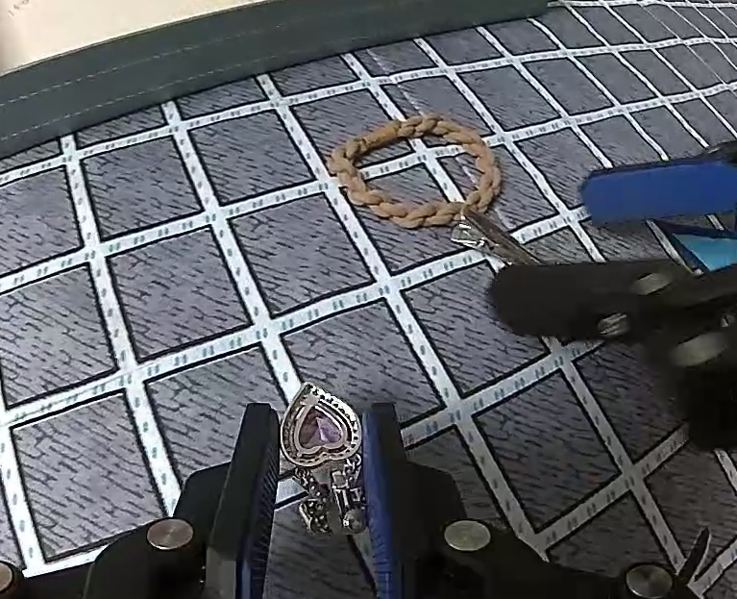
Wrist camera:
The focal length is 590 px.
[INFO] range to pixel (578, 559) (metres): 0.144
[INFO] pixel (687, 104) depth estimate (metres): 0.276
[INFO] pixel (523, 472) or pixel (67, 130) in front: pixel (523, 472)
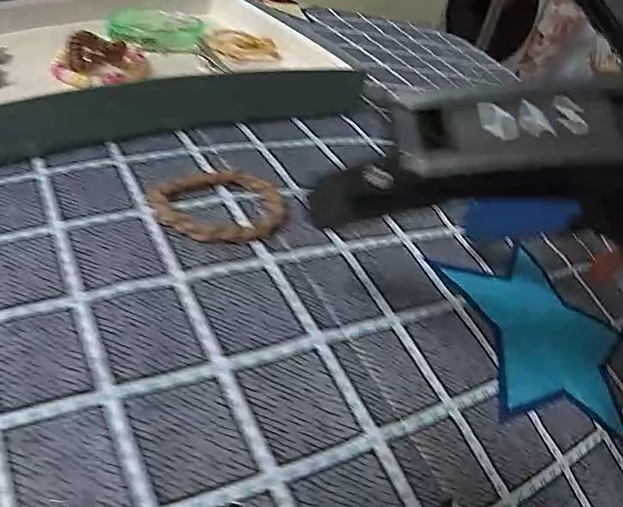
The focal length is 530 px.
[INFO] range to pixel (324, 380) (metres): 0.183
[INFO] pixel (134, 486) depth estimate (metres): 0.133
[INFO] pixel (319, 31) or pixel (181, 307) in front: pixel (181, 307)
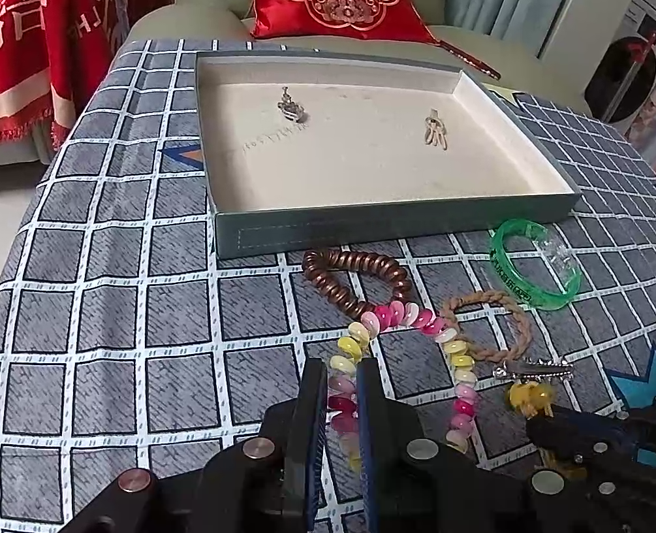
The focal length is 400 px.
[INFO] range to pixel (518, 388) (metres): 0.192
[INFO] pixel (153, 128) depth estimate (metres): 0.285
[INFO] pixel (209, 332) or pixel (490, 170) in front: pixel (209, 332)
